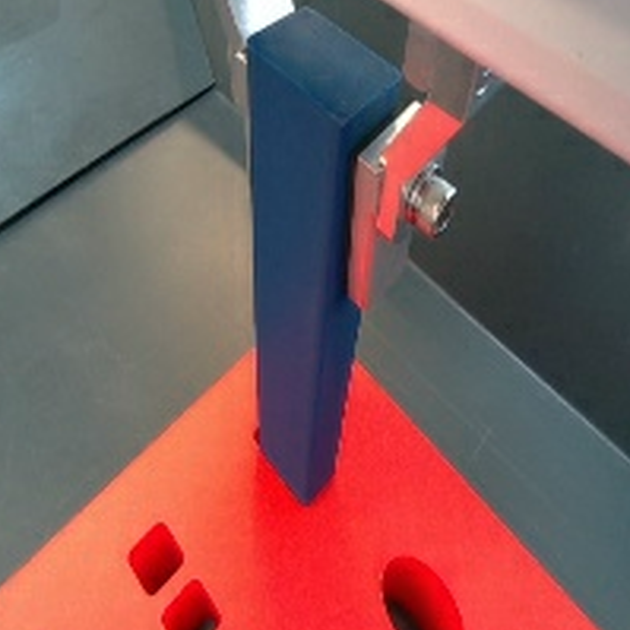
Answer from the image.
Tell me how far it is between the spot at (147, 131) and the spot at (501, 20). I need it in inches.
15.2 inches
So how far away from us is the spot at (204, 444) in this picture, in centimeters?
23.0 centimeters
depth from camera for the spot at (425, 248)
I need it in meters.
0.347 meters
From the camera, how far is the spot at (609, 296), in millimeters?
279 millimeters
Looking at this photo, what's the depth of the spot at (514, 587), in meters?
0.209 meters
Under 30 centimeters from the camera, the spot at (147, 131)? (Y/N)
N
